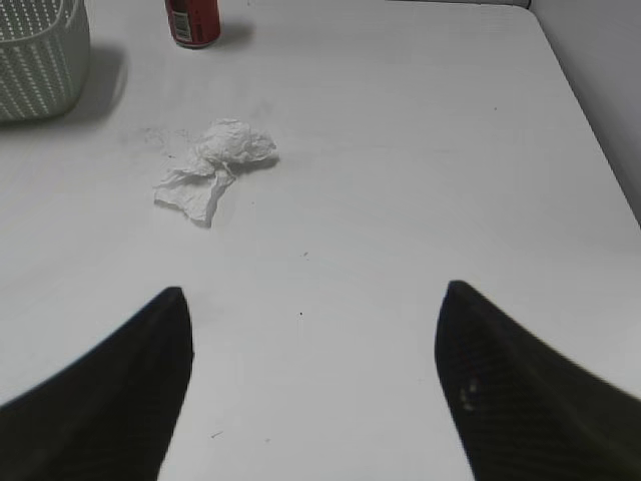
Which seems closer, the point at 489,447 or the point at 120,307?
the point at 489,447

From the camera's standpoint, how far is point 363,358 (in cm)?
32.7

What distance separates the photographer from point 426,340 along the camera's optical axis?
1.103 ft

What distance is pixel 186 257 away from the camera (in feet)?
1.22

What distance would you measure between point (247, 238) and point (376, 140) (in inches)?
6.29

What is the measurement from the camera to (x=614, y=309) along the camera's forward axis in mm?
357

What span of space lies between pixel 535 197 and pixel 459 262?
0.10 m

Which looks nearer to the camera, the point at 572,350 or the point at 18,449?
the point at 18,449

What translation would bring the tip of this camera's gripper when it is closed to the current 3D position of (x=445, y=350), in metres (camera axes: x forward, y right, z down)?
(-0.006, 0.030, 0.005)

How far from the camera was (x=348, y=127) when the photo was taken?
1.539ft

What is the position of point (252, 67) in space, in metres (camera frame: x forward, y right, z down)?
(0.522, -0.074, -0.164)

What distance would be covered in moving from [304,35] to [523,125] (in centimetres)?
25.9

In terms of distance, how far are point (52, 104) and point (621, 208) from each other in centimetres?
49.9

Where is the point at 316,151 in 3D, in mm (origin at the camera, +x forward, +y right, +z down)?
(447, -5, -64)

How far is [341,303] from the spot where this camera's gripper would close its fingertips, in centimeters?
23.3

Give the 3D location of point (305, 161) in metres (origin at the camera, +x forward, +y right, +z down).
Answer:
(0.439, -0.015, -0.054)

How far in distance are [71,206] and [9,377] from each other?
0.458ft

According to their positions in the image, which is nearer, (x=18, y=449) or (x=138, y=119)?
(x=18, y=449)

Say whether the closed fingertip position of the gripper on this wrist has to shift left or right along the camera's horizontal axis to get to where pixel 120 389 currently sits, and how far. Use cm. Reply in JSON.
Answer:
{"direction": "left", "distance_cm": 3.2}

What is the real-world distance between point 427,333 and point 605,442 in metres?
0.29

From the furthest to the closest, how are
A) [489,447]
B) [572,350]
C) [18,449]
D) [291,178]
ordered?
[291,178] → [572,350] → [489,447] → [18,449]

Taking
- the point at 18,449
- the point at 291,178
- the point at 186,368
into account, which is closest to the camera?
the point at 18,449

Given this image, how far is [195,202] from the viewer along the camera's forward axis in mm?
398

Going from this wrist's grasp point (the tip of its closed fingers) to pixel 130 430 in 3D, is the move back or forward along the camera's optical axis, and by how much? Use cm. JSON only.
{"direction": "back", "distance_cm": 3.7}

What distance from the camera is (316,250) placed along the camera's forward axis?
0.38 metres

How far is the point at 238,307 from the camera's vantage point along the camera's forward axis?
34.7cm

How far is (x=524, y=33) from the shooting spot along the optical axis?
0.58 metres
